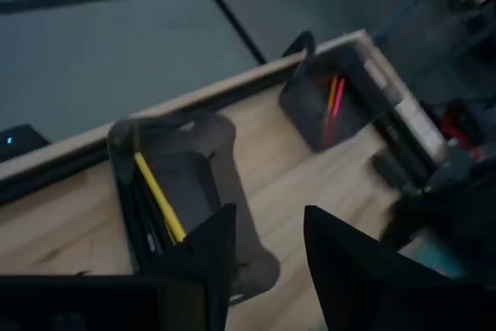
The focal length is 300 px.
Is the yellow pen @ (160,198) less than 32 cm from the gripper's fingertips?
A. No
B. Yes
B.
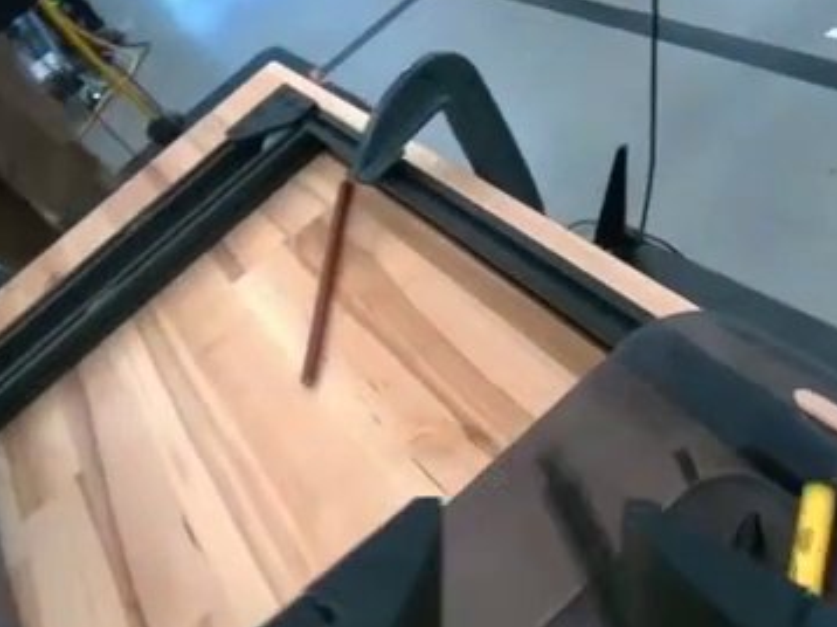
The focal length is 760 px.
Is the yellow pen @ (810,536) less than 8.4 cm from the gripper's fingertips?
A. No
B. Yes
A.
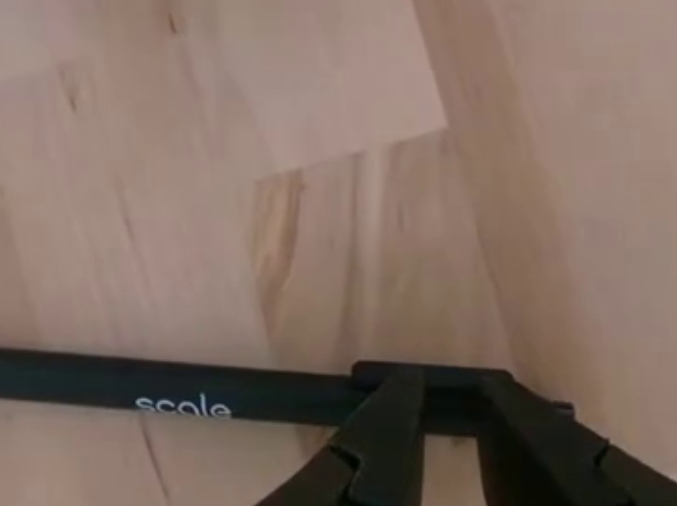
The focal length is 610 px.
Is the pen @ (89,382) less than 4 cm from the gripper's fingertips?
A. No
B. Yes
A.
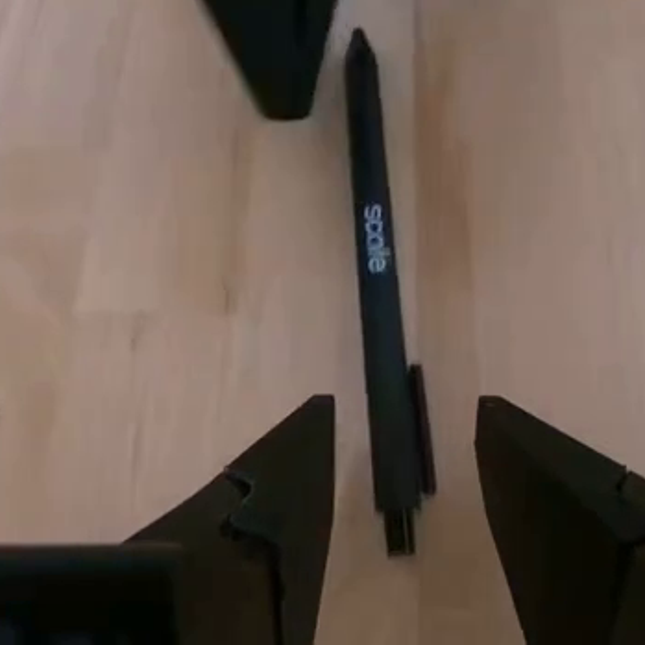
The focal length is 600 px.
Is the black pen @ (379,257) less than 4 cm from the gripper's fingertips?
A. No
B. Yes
A.
